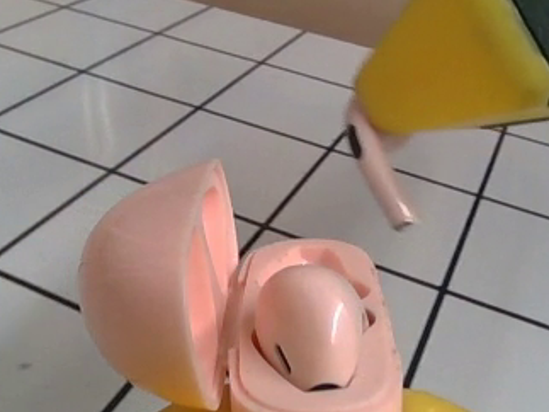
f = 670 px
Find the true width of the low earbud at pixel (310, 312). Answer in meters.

0.012 m wide.

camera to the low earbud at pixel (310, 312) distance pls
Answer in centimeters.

It's roughly 7.4 cm from the lens.

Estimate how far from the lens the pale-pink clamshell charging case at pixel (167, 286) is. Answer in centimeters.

Close to 6.9 cm.

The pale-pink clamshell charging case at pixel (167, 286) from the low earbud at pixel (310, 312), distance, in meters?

Roughly 0.016 m in a straight line.

